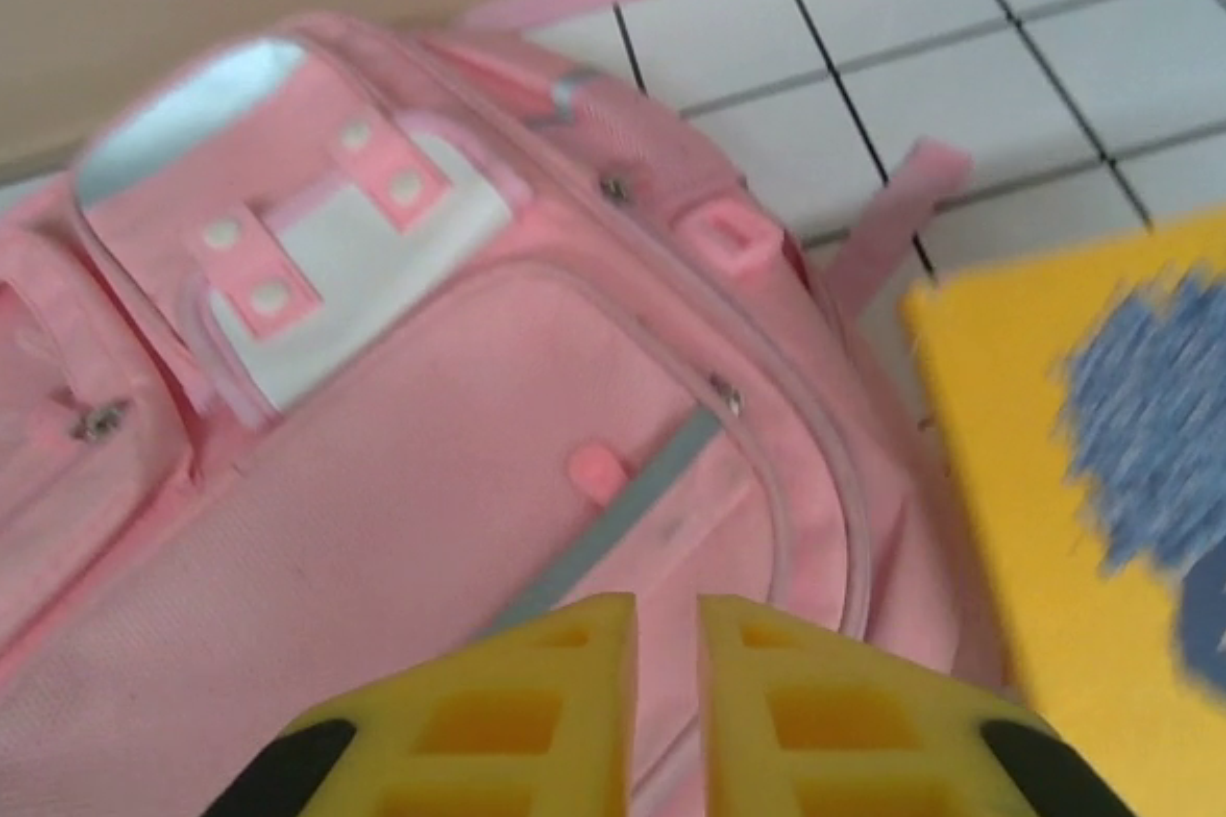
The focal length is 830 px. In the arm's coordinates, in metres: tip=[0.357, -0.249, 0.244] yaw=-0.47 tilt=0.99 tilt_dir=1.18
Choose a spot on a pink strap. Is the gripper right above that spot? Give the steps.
Pink strap: at (935, 171)
Spot straight below the gripper: (719, 716)
Offset right in the picture ≈ 0.107 m
Offset up in the picture ≈ 0.247 m
Picture right, in the arm's axes = (cos(yaw), sin(yaw)) = (cos(-0.47), sin(-0.47)) = (0.892, -0.453)
Picture up, in the arm's axes = (-sin(yaw), cos(yaw)) = (0.453, 0.892)
Move = offset right × picture right + offset up × picture up = 0.107 × (0.892, -0.453) + 0.247 × (0.453, 0.892) = (0.207, 0.172) m
New position = tip + move = (0.357, -0.249) + (0.207, 0.172) = (0.564, -0.077) m
Length of the move = √(0.207² + 0.172²) = 0.269 m
Lined up (within 0.02 m)? 0.269 ≥ 0.02, so no
